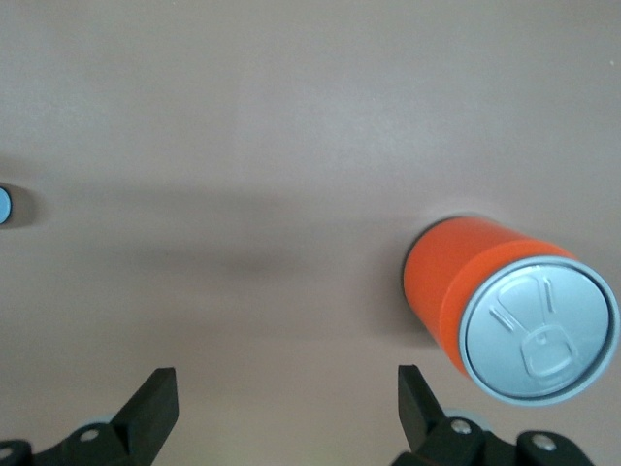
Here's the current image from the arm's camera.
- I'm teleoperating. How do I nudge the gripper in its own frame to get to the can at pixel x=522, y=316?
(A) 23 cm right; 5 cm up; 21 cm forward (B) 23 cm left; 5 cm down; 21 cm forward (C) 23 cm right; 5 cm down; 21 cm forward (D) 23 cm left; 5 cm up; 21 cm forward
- C
